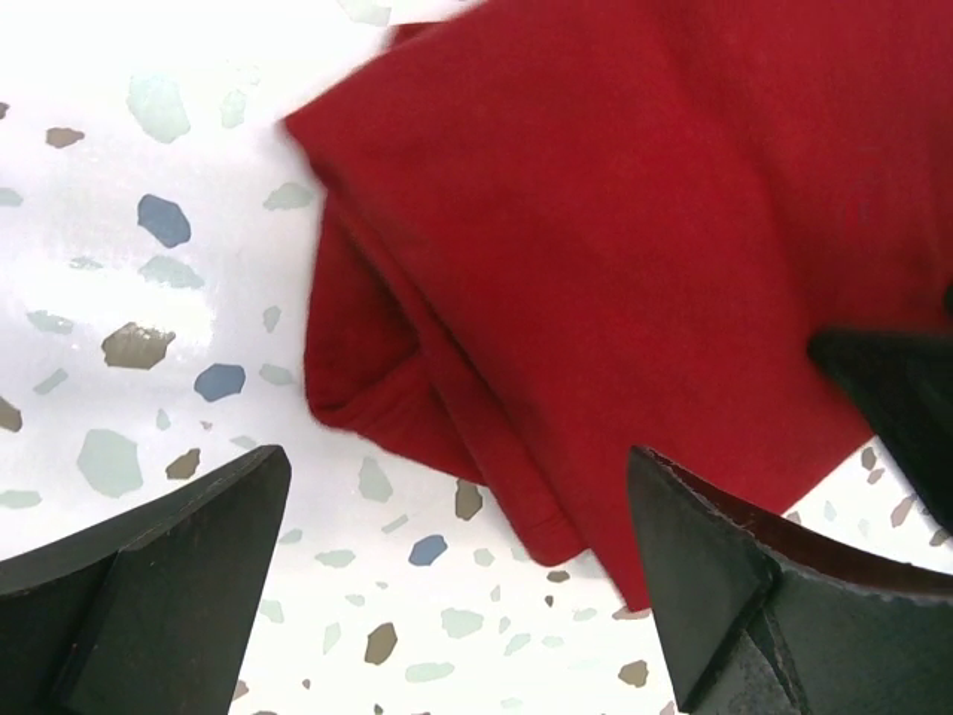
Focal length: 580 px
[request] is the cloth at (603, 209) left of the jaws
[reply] No
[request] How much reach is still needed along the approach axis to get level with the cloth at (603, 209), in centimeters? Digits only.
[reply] 8.3
